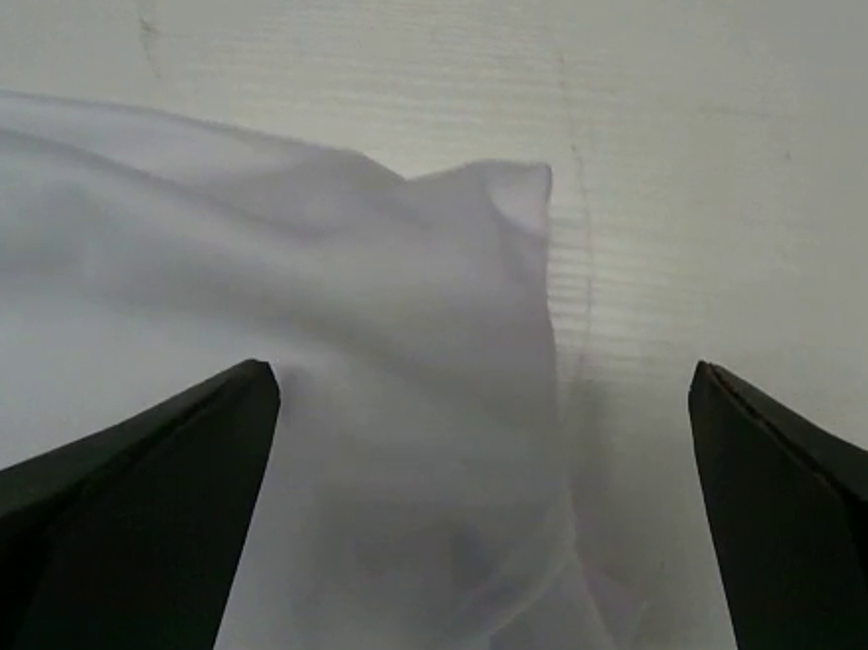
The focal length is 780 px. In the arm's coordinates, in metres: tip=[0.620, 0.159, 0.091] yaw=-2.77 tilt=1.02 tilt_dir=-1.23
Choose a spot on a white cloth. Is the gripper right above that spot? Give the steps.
White cloth: pixel (89, 255)
Spot straight below the gripper: (480, 386)
Error right in the picture ≈ -0.103 m
Error up in the picture ≈ 0.033 m
Picture right, in the arm's axes = (cos(yaw), sin(yaw)) = (cos(-2.77), sin(-2.77)) = (-0.932, -0.363)
Picture up, in the arm's axes = (-sin(yaw), cos(yaw)) = (0.363, -0.932)
Move = error right · picture right + error up · picture up = -0.103 · (-0.932, -0.363) + 0.033 · (0.363, -0.932) = (0.108, 0.007) m
New position = tip + move = (0.620, 0.159) + (0.108, 0.007) = (0.728, 0.166) m
Length of the move = √(0.108² + 0.007²) = 0.108 m
Lined up (within 0.02 m)? 0.108 ≥ 0.02, so no
